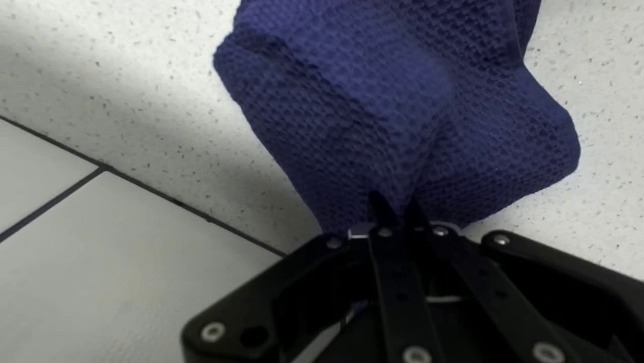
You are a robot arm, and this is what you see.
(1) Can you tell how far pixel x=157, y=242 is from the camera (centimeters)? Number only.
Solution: 23.4
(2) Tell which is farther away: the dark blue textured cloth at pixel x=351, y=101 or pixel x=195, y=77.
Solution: pixel x=195, y=77
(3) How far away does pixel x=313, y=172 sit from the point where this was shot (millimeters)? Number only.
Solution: 161
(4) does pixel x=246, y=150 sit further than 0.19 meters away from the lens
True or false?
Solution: true
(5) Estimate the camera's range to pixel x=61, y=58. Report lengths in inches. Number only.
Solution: 9.2
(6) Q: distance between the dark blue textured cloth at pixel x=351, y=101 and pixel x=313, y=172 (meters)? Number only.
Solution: 0.037
